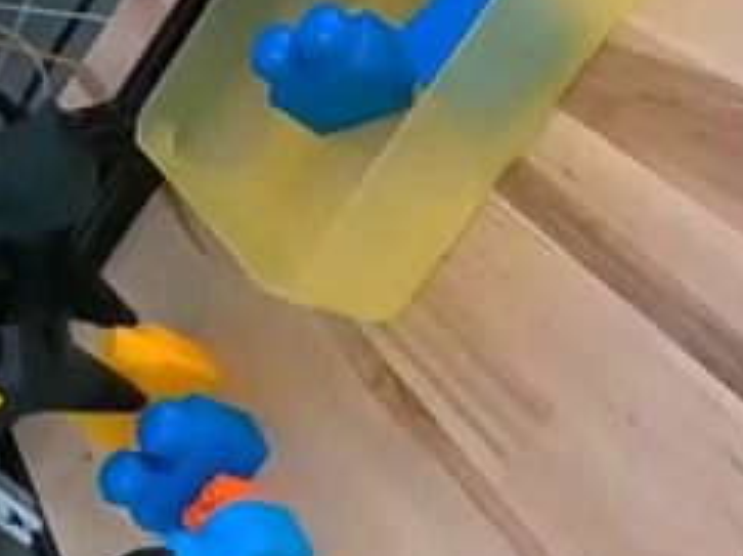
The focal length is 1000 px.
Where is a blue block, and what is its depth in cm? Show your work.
Position in the image: (201, 440)
Endpoints: (135, 523), (229, 406)
Span in pixels = √((229 - 135)² + (523 - 406)²) = 150 px
Actual span ≈ 7.1 cm
Distance from the camera = focal length × actual span / span in pixels = 1000 × 7.1 / 150 = 47.3 cm
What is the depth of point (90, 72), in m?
0.73
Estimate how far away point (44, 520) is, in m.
0.61
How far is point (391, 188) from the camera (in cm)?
40.7
